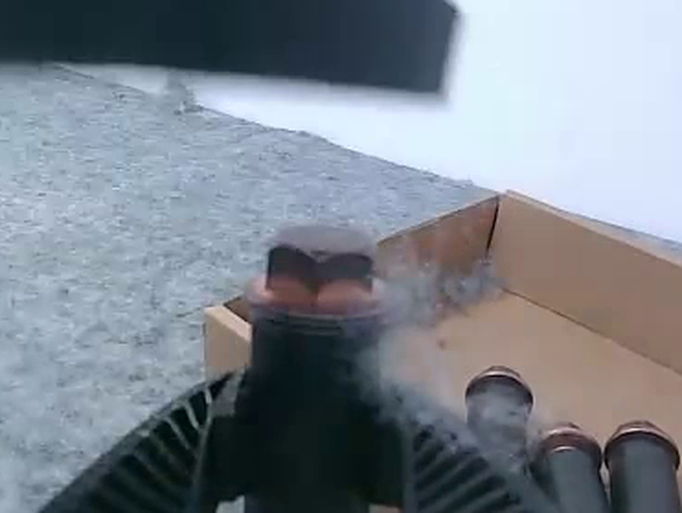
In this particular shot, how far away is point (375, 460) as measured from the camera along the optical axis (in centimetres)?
12.1

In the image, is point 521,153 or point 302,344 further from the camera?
point 521,153

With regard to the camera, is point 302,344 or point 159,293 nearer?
point 302,344

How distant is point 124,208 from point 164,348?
0.126 metres

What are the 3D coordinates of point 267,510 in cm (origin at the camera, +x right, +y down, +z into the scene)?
(-1.1, 3.6, 12.2)

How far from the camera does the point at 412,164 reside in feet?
1.742

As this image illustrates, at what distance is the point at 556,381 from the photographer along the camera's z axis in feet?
1.043

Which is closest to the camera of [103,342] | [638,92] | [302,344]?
[302,344]

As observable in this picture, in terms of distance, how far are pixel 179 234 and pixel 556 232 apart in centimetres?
17.5

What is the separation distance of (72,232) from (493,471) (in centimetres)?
32.1

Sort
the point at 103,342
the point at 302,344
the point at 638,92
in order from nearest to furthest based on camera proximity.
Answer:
the point at 302,344 < the point at 103,342 < the point at 638,92

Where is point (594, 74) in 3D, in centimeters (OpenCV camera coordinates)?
(13.8, -9.9, 45.0)

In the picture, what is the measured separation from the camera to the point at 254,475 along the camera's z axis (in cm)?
12.0

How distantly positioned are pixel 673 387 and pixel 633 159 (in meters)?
0.180

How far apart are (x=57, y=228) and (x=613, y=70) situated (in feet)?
0.974

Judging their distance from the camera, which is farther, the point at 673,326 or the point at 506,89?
the point at 506,89

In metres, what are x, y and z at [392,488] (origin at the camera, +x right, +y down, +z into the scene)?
(0.007, 0.032, 0.118)

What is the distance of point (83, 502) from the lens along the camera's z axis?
9.3 centimetres

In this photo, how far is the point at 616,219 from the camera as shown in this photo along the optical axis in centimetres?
48.3

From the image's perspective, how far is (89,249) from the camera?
1.231ft

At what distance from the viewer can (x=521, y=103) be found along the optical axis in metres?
0.478

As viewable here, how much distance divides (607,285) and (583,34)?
0.563 feet

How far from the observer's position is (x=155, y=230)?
1.307 ft
